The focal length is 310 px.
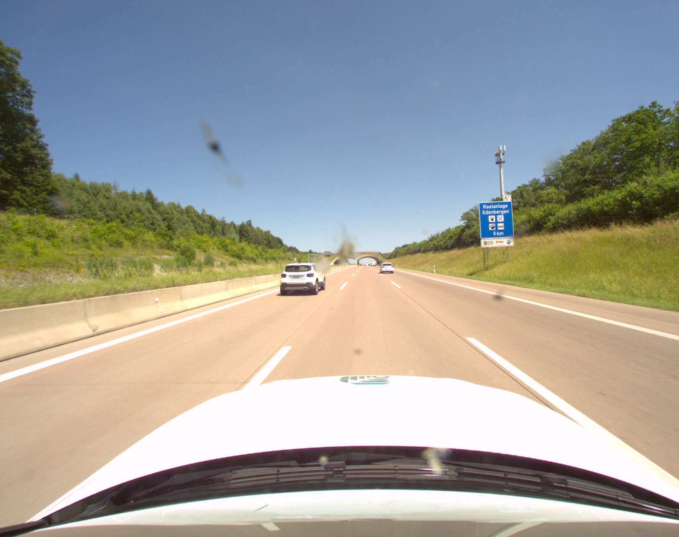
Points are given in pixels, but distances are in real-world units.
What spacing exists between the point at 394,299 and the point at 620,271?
12.5 m

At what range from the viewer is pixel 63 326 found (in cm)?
674

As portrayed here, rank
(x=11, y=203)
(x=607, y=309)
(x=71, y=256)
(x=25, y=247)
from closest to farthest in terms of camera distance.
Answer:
(x=607, y=309), (x=25, y=247), (x=71, y=256), (x=11, y=203)

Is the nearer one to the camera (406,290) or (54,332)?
(54,332)

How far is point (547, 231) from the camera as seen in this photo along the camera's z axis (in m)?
31.3

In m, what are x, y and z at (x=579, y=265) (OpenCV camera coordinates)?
(15.23, -0.18, 18.31)

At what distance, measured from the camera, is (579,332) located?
603cm

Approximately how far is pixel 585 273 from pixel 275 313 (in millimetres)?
17766

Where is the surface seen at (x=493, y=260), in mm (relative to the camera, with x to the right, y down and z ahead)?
(17033, -842, 32443)

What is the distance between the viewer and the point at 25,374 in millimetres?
4828

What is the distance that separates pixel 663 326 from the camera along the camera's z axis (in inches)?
249

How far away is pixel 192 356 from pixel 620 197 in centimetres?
2980

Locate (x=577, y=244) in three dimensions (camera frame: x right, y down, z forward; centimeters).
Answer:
(1745, -169, 2110)

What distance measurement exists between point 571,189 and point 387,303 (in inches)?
2498

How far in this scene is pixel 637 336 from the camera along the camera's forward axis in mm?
5608

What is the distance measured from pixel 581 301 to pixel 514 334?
6.68 metres

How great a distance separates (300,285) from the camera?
40.6 ft

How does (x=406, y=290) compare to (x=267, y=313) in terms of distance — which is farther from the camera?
(x=406, y=290)

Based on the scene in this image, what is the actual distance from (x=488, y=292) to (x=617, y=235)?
12384mm

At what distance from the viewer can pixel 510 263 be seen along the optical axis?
27371 mm

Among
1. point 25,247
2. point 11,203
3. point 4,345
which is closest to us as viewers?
point 4,345

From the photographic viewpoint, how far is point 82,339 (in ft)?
22.8

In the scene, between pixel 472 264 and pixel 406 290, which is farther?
pixel 472 264
